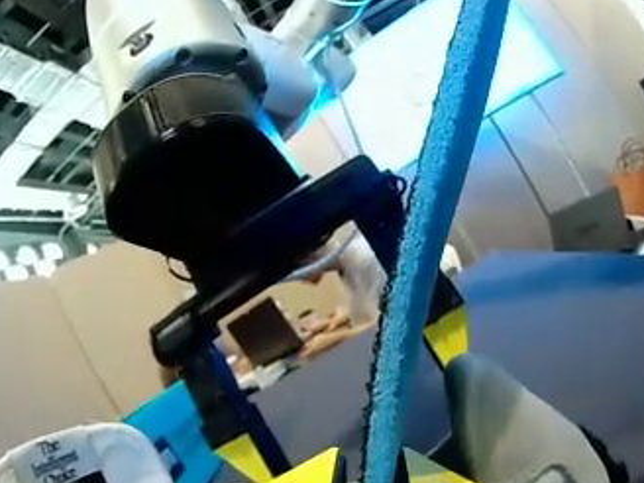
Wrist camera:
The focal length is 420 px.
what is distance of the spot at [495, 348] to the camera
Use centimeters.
41.7 cm
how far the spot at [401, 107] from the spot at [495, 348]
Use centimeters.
169.9 cm
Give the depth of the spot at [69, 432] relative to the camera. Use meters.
0.130 m
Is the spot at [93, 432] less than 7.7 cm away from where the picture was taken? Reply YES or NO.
NO
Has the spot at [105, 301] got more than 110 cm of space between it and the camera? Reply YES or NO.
YES
